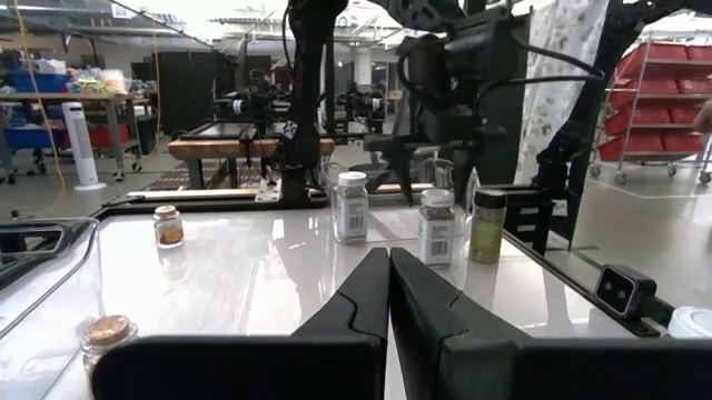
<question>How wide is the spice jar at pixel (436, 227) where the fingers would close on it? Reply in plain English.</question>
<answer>The estimated width of the spice jar at pixel (436, 227) is 49 millimeters.</answer>
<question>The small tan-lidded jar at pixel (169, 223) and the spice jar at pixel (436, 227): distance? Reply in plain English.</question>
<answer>The vector from the small tan-lidded jar at pixel (169, 223) to the spice jar at pixel (436, 227) has a length of 417 millimeters.</answer>
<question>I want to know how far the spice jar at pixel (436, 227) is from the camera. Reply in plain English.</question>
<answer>The distance between the lens and the spice jar at pixel (436, 227) is 510 millimeters.</answer>
